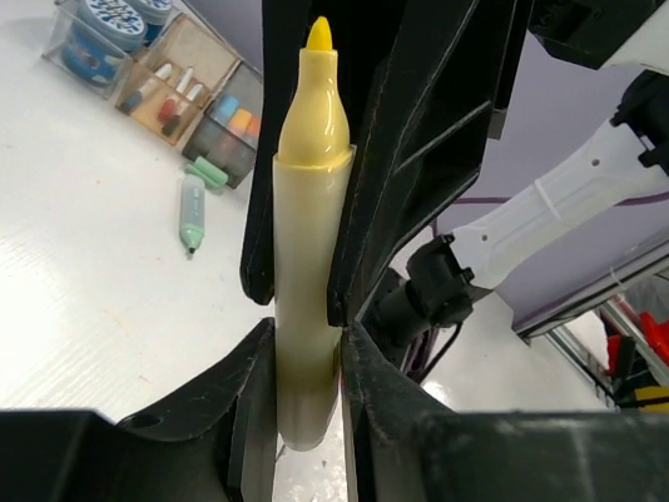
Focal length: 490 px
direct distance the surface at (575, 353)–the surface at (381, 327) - 0.580 meters.
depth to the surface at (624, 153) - 0.422 meters.
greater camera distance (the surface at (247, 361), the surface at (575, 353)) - The surface at (575, 353).
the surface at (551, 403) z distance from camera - 0.792 meters.
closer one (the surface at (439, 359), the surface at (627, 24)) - The surface at (627, 24).
